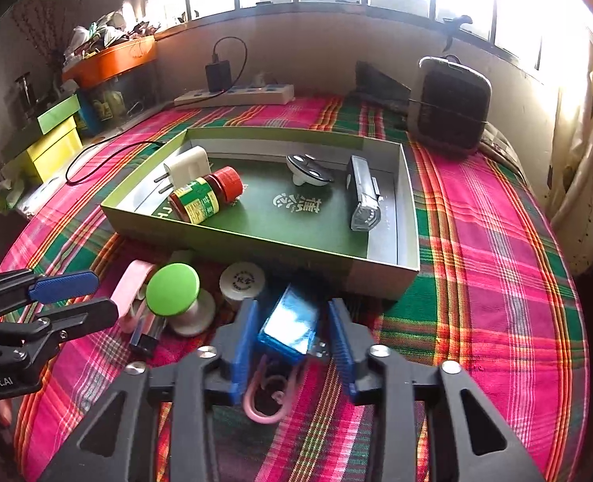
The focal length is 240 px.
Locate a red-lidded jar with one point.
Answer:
(205, 198)

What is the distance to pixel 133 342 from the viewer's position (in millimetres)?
112

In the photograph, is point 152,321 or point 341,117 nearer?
point 152,321

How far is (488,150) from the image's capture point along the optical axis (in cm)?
30.1

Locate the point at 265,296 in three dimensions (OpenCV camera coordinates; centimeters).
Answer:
(-1.7, 3.1, 13.4)

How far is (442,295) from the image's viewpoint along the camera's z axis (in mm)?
142

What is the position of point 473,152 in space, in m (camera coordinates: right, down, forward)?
(0.261, -0.131, 0.271)

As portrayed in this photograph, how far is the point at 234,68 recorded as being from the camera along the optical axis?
1.485 feet

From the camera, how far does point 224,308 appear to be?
0.141m

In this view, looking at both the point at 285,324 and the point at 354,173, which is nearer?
the point at 285,324

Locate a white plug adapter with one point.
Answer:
(185, 165)

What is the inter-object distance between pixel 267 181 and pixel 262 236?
2.74 inches

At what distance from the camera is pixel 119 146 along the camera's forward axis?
333 millimetres

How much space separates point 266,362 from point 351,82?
0.521 metres

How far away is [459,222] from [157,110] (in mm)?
661

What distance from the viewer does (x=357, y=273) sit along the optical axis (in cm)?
12.9

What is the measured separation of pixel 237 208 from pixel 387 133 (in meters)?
0.257

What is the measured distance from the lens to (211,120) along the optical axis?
14.12 inches

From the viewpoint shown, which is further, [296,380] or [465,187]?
[465,187]

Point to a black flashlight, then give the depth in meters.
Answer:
[361, 194], 0.164 meters

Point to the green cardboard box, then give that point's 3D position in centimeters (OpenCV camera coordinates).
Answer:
(252,248), at (-2.5, 0.4, 13.6)
